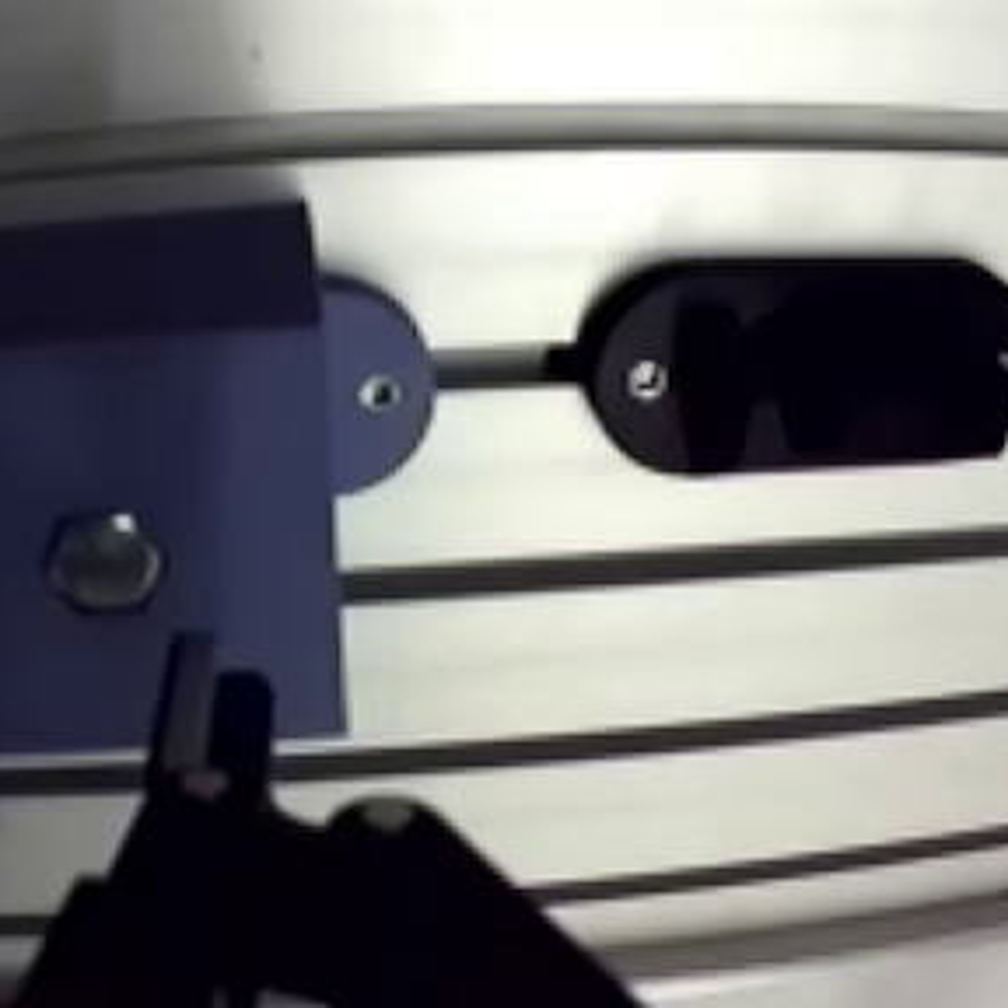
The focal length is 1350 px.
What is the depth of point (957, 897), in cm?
35.8
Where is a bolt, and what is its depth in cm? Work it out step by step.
Location: (99, 551)
Edge pixels: (50, 561), (162, 561)
Apparent size = 162 - 50 = 112 px
Real size ~ 1.8 cm
Distance = focal length * real size / apparent size = 1350 * 1.8 / 112 = 21.7 cm
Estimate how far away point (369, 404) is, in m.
0.26
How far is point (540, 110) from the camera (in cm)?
25.2
